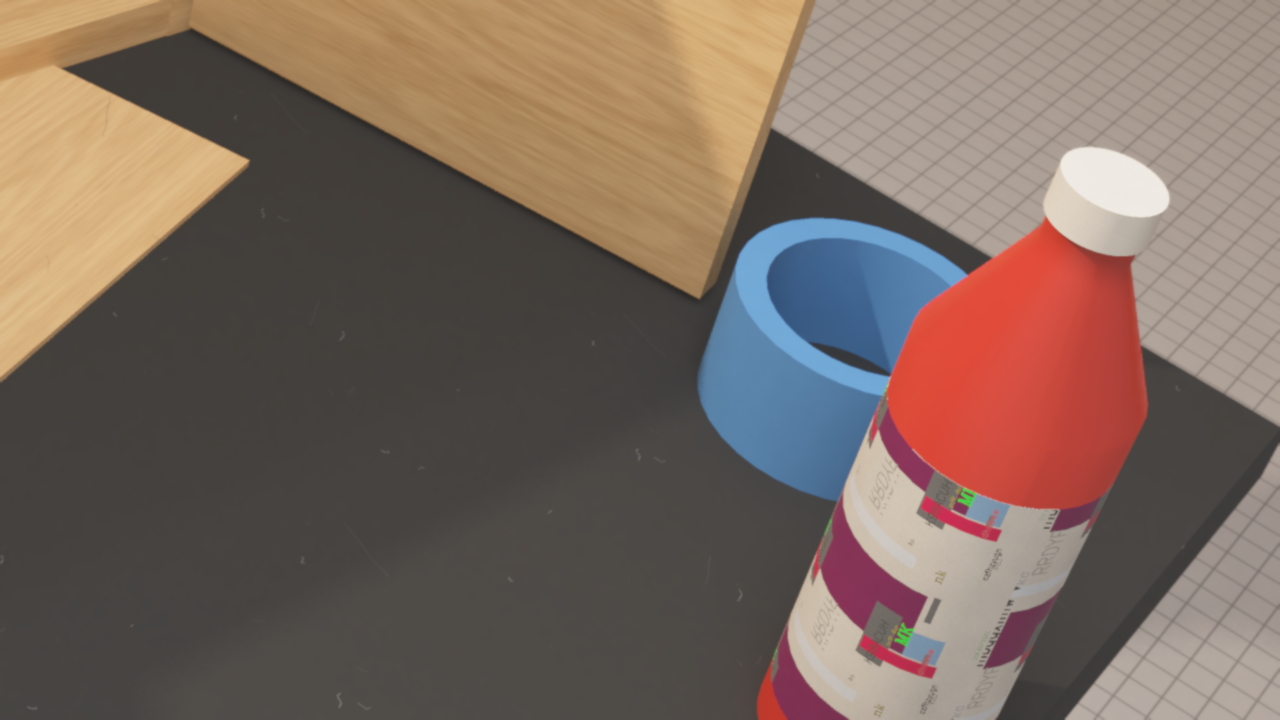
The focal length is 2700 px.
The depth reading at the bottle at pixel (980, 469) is seven hundred twenty-seven millimetres.
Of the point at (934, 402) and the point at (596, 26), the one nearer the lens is the point at (934, 402).
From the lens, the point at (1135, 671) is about two thousand three hundred sixteen millimetres away.
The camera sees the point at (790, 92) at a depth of two thousand nine hundred four millimetres.
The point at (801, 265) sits nine hundred fifty-seven millimetres from the camera.
